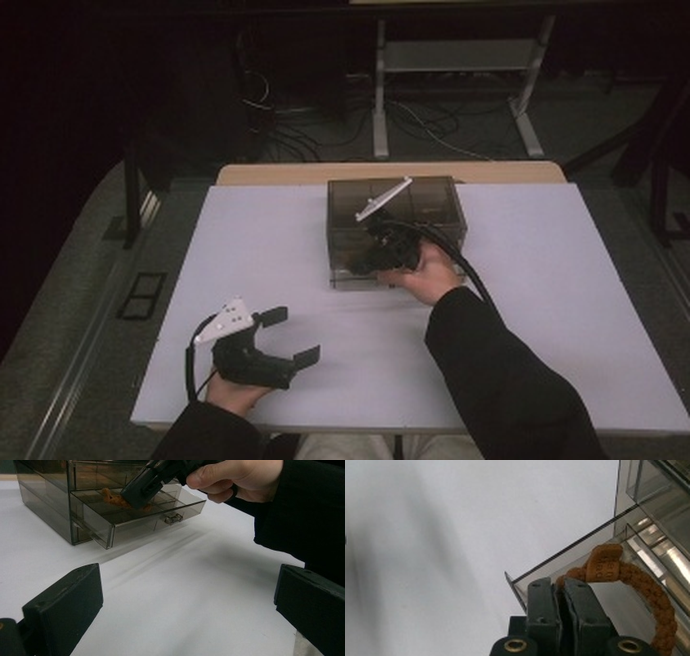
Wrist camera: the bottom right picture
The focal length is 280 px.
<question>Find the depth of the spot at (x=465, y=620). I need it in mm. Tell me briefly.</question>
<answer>The spot at (x=465, y=620) has a depth from the camera of 200 mm.</answer>
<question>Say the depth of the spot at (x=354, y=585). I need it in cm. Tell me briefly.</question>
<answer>The camera is separated from the spot at (x=354, y=585) by 24.1 cm.</answer>
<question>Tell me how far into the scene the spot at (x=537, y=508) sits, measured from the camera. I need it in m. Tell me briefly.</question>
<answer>The distance from the camera to the spot at (x=537, y=508) is 0.230 m.</answer>
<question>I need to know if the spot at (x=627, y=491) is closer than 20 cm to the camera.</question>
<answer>yes</answer>
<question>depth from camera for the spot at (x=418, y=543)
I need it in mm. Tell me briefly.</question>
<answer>From the viewpoint of this photo, the spot at (x=418, y=543) is 244 mm away.</answer>
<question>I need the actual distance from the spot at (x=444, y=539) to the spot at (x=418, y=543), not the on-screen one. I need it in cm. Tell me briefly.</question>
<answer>The straight-line distance between the spot at (x=444, y=539) and the spot at (x=418, y=543) is 2.4 cm.</answer>
